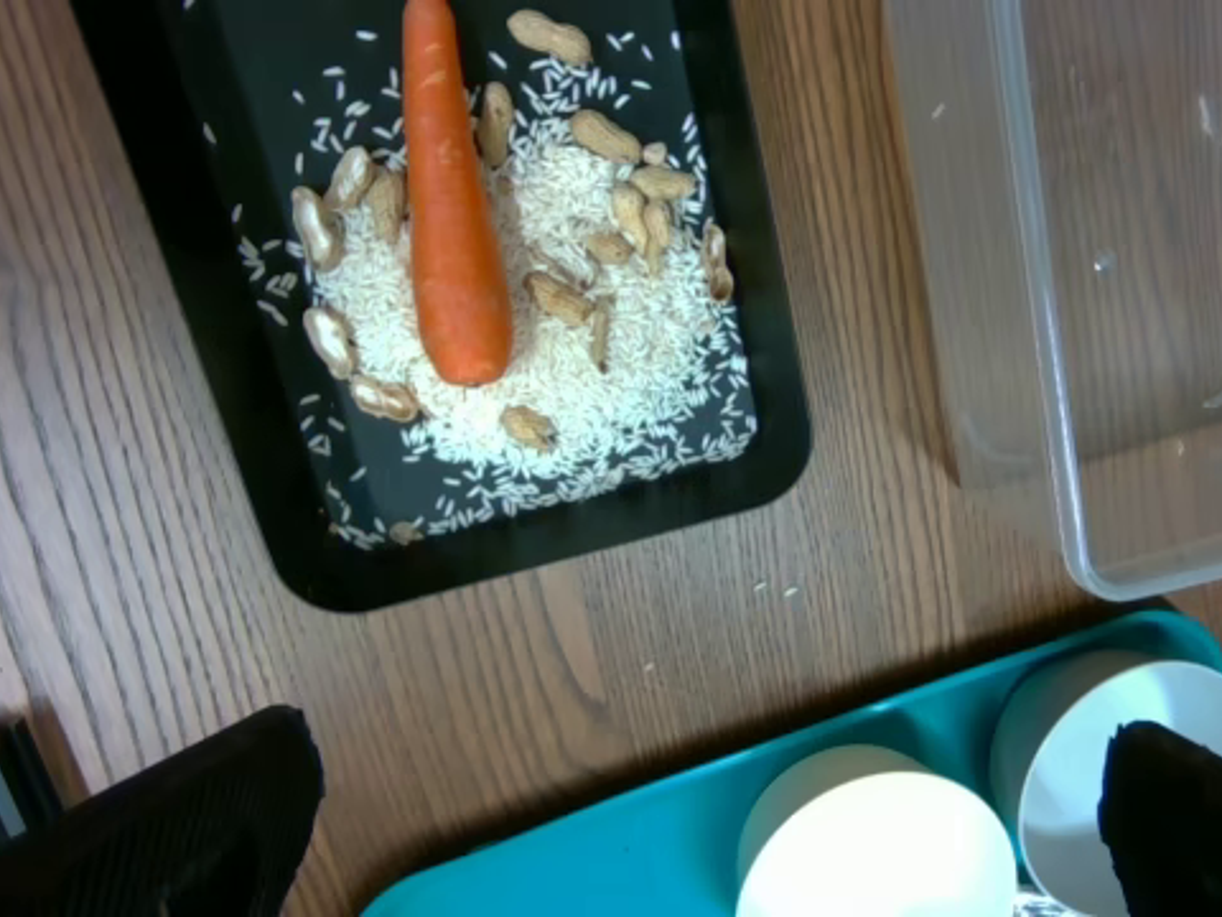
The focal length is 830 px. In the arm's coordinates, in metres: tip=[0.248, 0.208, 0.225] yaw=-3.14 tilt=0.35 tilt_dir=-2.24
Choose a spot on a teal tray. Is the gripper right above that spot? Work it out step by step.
Teal tray: pixel (627, 857)
Where the gripper would land: (577, 441)
Gap right in the image ≈ 0.018 m
Gap up in the image ≈ -0.181 m
Image right, in the arm's axes = (cos(yaw), sin(yaw)) = (cos(-3.14), sin(-3.14)) = (-1.000, -0.002)
Image up, in the arm's axes = (-sin(yaw), cos(yaw)) = (0.002, -1.000)
Move = gap right * image right + gap up * image up = 0.018 * (-1.000, -0.002) + (-0.181) * (0.002, -1.000) = (-0.018, 0.181) m
Target = tip + move = (0.248, 0.208) + (-0.018, 0.181) = (0.230, 0.389) m
Distance to move = sqrt((-0.018)^2 + 0.181^2) = 0.182 m
Lined up (within 0.02 m)? 0.182 >= 0.02, so no
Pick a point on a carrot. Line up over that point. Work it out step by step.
Carrot: pixel (459, 276)
Where the gripper would land: (577, 441)
Gap right in the image ≈ -0.039 m
Gap up in the image ≈ 0.059 m
Image right, in the arm's axes = (cos(yaw), sin(yaw)) = (cos(-3.14), sin(-3.14)) = (-1.000, -0.002)
Image up, in the arm's axes = (-sin(yaw), cos(yaw)) = (0.002, -1.000)
Move = gap right * image right + gap up * image up = -0.039 * (-1.000, -0.002) + 0.059 * (0.002, -1.000) = (0.039, -0.059) m
Target = tip + move = (0.248, 0.208) + (0.039, -0.059) = (0.287, 0.149) m
Distance to move = sqrt(0.039^2 + (-0.059)^2) = 0.071 m
Already lined up (within 0.02 m)? 0.071 >= 0.02, so no
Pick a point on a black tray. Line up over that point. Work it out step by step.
Black tray: pixel (187, 205)
Where the gripper would land: (577, 441)
Gap right in the image ≈ -0.122 m
Gap up in the image ≈ 0.080 m
Image right, in the arm's axes = (cos(yaw), sin(yaw)) = (cos(-3.14), sin(-3.14)) = (-1.000, -0.002)
Image up, in the arm's axes = (-sin(yaw), cos(yaw)) = (0.002, -1.000)
Move = gap right * image right + gap up * image up = -0.122 * (-1.000, -0.002) + 0.080 * (0.002, -1.000) = (0.122, -0.080) m
Target = tip + move = (0.248, 0.208) + (0.122, -0.080) = (0.370, 0.128) m
Distance to move = sqrt(0.122^2 + (-0.080)^2) = 0.146 m
Already lined up (within 0.02 m)? 0.146 >= 0.02, so no
